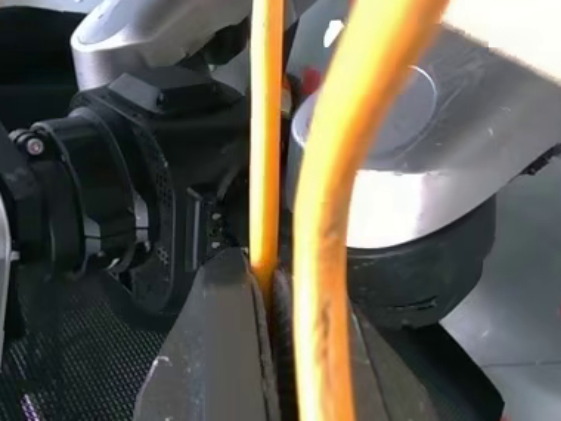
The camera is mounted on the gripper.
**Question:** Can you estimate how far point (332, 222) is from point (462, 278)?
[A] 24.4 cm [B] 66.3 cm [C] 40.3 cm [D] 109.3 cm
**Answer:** [A]

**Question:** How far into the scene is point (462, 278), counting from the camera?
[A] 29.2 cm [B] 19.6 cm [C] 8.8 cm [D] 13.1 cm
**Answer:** [A]

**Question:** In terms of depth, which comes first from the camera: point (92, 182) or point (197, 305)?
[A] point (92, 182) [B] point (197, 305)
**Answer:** [B]

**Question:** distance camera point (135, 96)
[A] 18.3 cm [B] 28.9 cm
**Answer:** [A]

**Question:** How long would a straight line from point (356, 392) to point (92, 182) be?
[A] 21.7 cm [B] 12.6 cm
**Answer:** [B]

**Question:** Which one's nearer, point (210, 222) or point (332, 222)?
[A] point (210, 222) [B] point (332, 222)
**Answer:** [B]

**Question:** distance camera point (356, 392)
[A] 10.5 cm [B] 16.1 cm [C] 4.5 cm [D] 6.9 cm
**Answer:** [D]

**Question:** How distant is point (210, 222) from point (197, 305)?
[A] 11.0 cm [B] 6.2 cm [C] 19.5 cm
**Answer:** [A]

